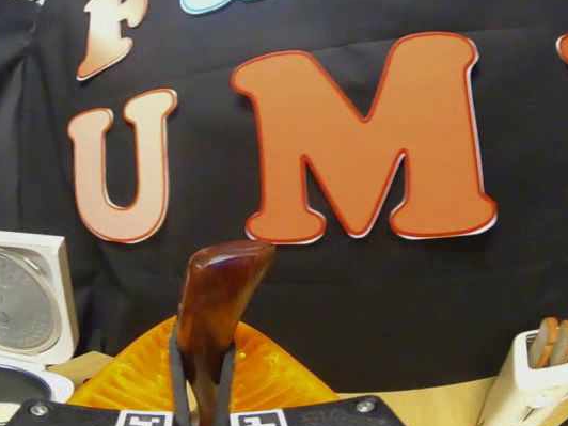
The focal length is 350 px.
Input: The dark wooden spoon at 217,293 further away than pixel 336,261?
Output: No.
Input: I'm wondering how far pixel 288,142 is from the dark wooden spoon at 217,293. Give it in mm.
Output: ~392 mm.
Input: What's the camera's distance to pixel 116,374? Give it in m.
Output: ~0.087 m.
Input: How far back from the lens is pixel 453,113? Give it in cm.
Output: ~39.3 cm.
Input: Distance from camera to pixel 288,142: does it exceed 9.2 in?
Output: Yes.
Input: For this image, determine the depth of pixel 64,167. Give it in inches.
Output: ~26.5 in.
